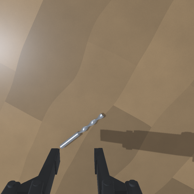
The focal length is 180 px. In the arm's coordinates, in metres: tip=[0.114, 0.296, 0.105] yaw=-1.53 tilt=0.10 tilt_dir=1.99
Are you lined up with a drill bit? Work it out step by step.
Drill bit: at (81, 131)
Where the gripper would land: (82, 131)
Gap right in the image ≈ -0.001 m
Gap up in the image ≈ 0.000 m
Image right, in the arm's axes = (cos(yaw), sin(yaw)) = (cos(-1.53), sin(-1.53)) = (0.041, -0.999)
Image up, in the arm's axes = (-sin(yaw), cos(yaw)) = (0.999, 0.041)
Move = gap right · image right + gap up · image up = -0.001 · (0.041, -0.999) + 0.000 · (0.999, 0.041) = (0.000, 0.001) m
New position = tip + move = (0.114, 0.296) + (0.000, 0.001) = (0.114, 0.297) m
Distance to move = √(0.000² + 0.001²) = 0.001 m
Lined up (within 0.02 m)? 0.001 < 0.02, so yes
